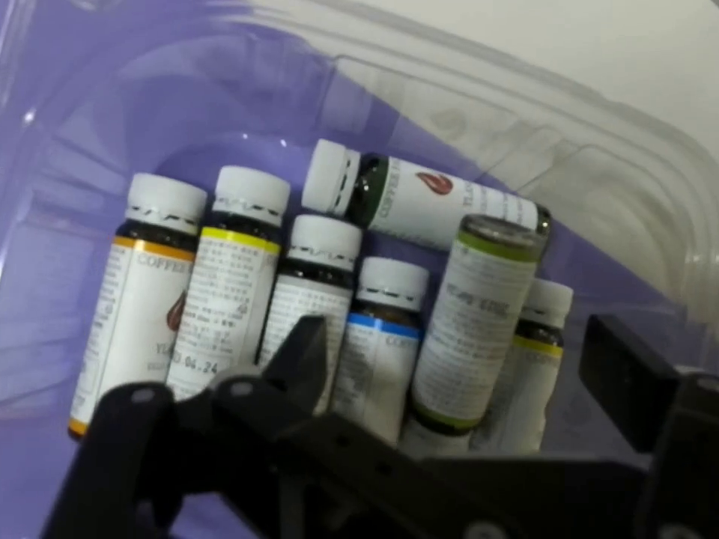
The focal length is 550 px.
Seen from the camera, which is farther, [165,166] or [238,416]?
[165,166]

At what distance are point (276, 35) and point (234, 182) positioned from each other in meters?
0.058

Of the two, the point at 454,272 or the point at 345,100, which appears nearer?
the point at 454,272

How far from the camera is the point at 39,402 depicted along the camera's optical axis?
167 mm

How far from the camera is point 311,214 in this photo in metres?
0.179

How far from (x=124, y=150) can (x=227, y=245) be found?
0.051 metres

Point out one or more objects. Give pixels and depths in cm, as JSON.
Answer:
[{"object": "green-banded bottle", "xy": [476, 322], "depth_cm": 15.2}]

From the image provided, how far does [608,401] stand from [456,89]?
116 mm

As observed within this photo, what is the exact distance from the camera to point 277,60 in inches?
7.20

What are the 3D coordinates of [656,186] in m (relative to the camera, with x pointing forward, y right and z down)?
(0.209, 0.112, -0.031)

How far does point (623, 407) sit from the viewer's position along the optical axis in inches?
5.13

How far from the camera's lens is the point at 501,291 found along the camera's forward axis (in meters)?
0.150

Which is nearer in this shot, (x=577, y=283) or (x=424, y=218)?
(x=424, y=218)

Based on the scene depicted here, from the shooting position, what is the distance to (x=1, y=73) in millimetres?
168

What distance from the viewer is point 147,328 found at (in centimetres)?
15.5

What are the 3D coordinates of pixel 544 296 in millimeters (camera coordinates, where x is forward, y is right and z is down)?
(174, 58, 9)

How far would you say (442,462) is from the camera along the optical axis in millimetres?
87

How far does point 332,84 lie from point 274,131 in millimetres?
26
